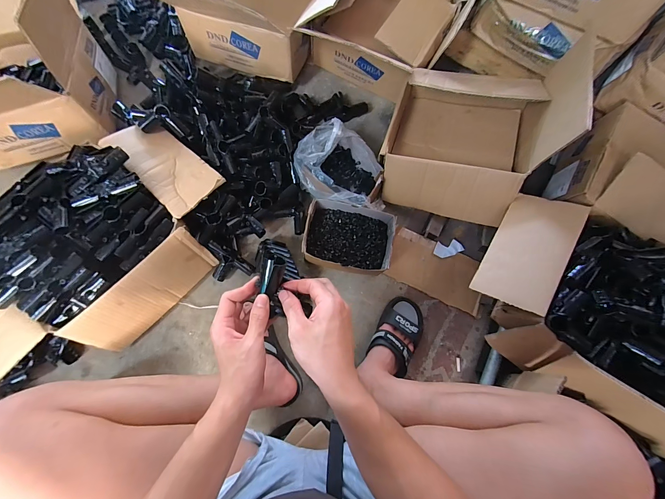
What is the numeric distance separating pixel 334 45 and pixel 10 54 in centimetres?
88.2

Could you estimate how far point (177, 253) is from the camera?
630 millimetres

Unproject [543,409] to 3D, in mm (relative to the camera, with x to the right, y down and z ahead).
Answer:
(277, 210, 378)

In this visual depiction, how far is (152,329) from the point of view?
68.1 centimetres

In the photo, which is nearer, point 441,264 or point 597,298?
point 597,298

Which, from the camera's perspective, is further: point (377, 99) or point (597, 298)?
point (377, 99)

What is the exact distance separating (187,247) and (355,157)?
49.5 cm

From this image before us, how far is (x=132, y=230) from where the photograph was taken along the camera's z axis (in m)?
0.59

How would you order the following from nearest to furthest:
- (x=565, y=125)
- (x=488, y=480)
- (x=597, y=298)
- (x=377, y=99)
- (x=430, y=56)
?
(x=488, y=480)
(x=597, y=298)
(x=565, y=125)
(x=430, y=56)
(x=377, y=99)

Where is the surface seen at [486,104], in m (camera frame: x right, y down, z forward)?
(0.435, -0.410, 0.812)

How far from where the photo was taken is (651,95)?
2.147 feet

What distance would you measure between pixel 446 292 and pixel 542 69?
612 mm

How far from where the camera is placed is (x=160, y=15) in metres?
0.87

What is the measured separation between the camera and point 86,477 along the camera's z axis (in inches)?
13.88

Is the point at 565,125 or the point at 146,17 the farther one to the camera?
the point at 146,17

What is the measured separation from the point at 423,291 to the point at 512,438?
0.41 metres

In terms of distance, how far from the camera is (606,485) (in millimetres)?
290

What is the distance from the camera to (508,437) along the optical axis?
1.197 ft

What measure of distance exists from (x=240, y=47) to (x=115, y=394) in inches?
33.22

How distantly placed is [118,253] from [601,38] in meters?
1.11

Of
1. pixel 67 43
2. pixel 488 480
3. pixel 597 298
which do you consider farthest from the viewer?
pixel 67 43

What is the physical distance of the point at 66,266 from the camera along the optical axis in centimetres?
54.6

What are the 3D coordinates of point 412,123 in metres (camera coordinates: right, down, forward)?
(0.229, -0.365, 0.825)
